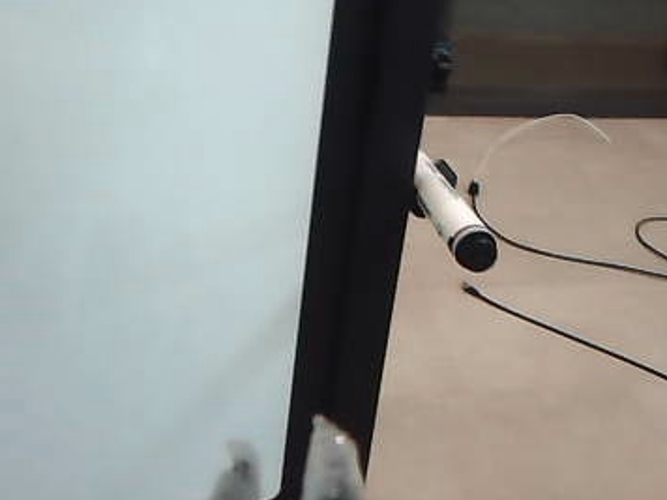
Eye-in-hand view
<question>whats the distance to the pen seen at (x=448, y=218) from the gripper fingers
Give it in cm. A rough figure will do.</question>
<answer>21 centimetres.</answer>
